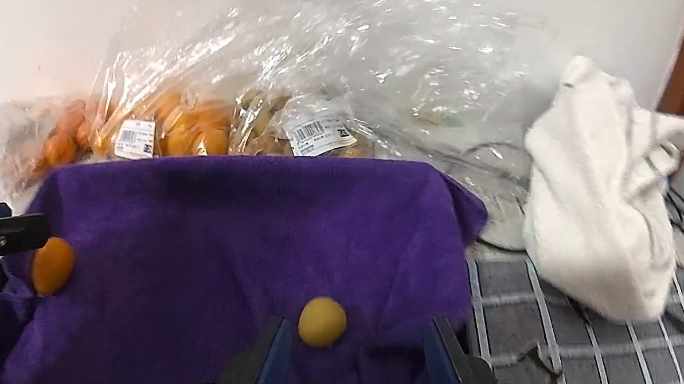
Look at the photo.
Query: Camera distance of the white cloth at [597, 233], in cm?
Result: 17.8 centimetres.
Query: 1 centimetre wide hole, the small round yellow-brown fruit at [323, 321] pass or not
Result: No.
Query: Which one is farther, camera-wise: the small round yellow-brown fruit at [323, 321] or the purple towel?
Result: My answer is the purple towel.
